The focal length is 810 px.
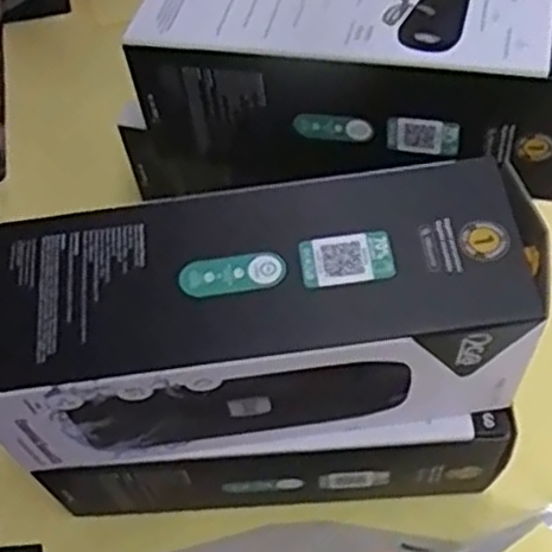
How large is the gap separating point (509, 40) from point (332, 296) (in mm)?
146

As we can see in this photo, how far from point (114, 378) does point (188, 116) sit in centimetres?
17.4

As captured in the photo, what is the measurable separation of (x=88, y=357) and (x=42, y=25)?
18.50 inches

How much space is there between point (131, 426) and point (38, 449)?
0.128ft

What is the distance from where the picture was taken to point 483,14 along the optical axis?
35.8 centimetres

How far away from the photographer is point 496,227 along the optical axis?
0.293 meters

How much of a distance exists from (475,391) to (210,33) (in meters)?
0.194

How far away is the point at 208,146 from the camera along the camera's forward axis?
1.384ft

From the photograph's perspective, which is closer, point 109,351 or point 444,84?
point 109,351

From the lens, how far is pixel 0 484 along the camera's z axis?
1.391 ft

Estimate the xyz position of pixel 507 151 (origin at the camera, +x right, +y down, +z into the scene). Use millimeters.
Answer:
(103, -55, 364)

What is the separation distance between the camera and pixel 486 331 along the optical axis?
0.913 feet

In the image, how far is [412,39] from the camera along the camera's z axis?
35.5 cm

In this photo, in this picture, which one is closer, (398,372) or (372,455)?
(398,372)

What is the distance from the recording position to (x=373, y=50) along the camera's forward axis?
0.354 meters

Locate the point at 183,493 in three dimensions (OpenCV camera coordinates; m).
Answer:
(-0.043, 0.101, 0.373)

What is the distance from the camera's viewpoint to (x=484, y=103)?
35.2 cm

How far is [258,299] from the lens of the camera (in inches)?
11.25

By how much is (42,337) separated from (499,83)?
21.1cm

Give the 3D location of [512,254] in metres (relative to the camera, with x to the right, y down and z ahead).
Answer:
(0.084, -0.008, 0.288)
